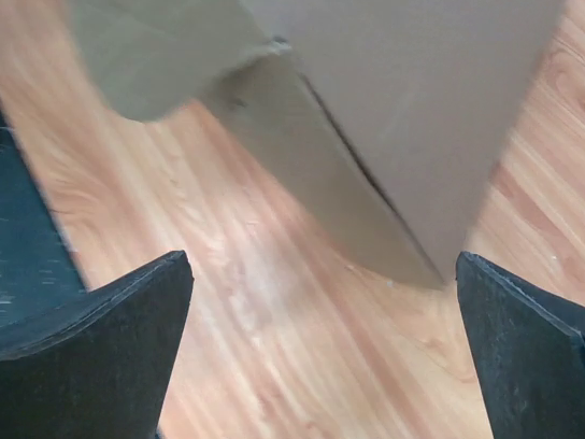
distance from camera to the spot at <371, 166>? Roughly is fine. 17 centimeters.
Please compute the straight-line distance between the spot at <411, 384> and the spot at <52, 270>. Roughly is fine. 24 centimeters.
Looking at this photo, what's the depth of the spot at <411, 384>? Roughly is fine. 27 centimeters.
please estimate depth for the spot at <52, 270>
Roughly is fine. 31 centimeters.
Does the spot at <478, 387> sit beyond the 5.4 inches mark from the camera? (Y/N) Y.
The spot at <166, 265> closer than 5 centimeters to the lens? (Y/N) N.
